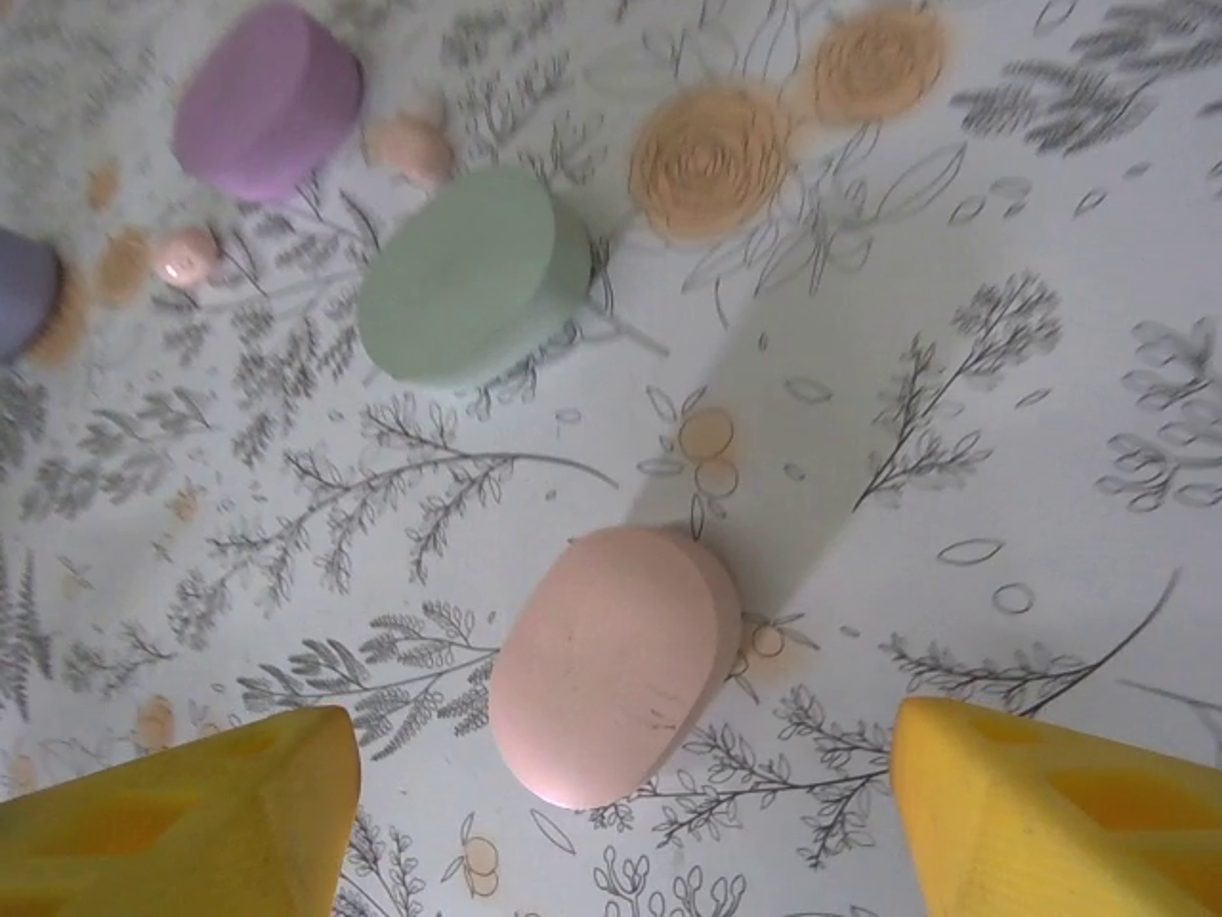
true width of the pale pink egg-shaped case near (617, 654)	4 centimetres
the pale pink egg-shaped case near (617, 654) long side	6 centimetres
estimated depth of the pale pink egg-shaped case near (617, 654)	14 centimetres
